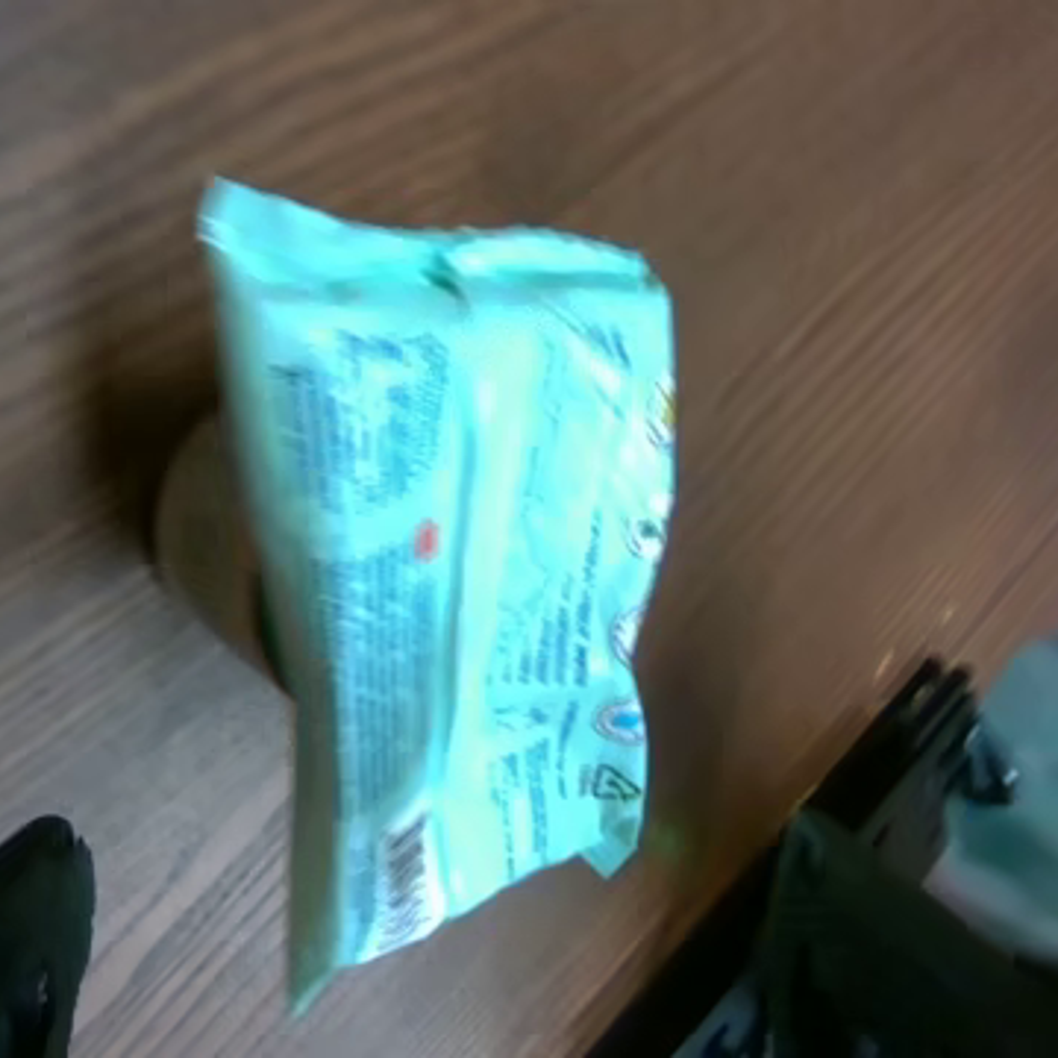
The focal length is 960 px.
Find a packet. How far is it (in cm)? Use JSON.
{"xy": [451, 395], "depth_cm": 13.0}
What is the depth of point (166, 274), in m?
0.216
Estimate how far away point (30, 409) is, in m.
0.206
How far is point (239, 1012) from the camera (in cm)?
27.4
